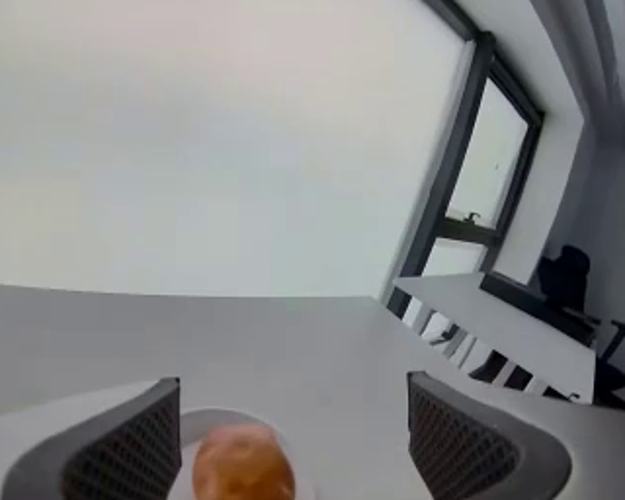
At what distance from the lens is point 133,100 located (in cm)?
56.5

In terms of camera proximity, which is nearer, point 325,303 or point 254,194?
point 325,303

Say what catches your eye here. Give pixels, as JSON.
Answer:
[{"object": "bun", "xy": [245, 489]}]

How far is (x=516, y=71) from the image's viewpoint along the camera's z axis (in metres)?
1.16

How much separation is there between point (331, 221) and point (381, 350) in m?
0.62

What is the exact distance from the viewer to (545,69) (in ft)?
3.33

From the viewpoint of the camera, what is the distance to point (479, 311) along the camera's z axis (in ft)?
2.68

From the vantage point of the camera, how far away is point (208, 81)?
0.64 m

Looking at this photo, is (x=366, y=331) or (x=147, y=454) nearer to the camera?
(x=147, y=454)

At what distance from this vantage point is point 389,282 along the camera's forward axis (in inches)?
55.02

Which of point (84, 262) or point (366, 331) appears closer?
point (366, 331)

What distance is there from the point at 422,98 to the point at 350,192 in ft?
1.59

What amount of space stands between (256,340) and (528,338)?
0.75m

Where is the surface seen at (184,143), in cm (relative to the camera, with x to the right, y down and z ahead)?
(-31.9, -26.6, 67.2)

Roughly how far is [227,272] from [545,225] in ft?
5.89

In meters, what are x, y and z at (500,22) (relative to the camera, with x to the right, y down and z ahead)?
(0.731, -0.857, 0.842)

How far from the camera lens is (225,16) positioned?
1.913 ft

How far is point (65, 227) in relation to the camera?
592mm
